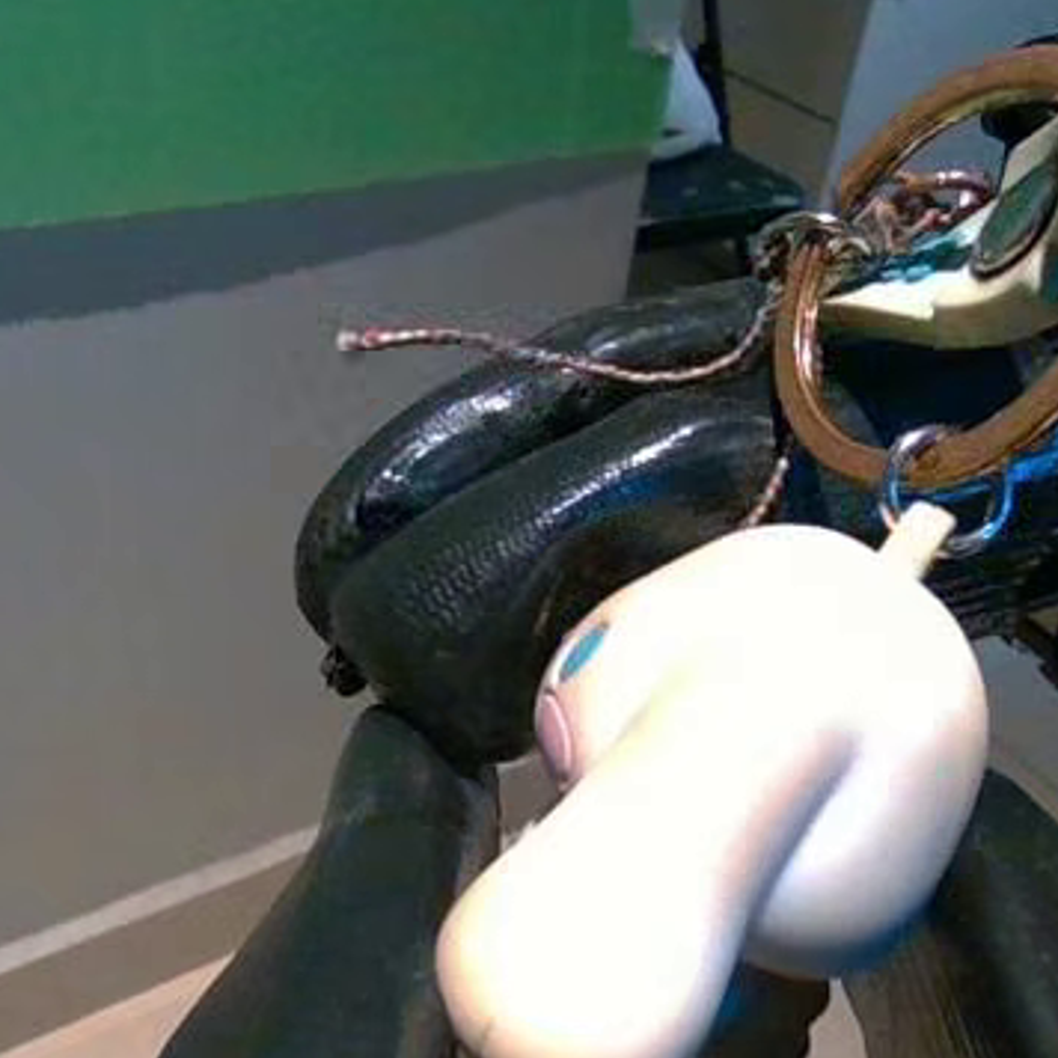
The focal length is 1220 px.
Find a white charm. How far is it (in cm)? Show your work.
Location: (723, 821)
Endpoints: (446, 1004), (947, 613)
Apparent size = sqrt((947 - 446)**2 + (1004 - 613)**2) = 636 px
Actual size ~ 3.7 cm
Distance = focal length * actual size / apparent size = 1220 * 3.7 / 636 = 7.1 cm
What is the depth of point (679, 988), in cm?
6.1
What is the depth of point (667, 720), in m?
0.069
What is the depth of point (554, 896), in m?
0.062
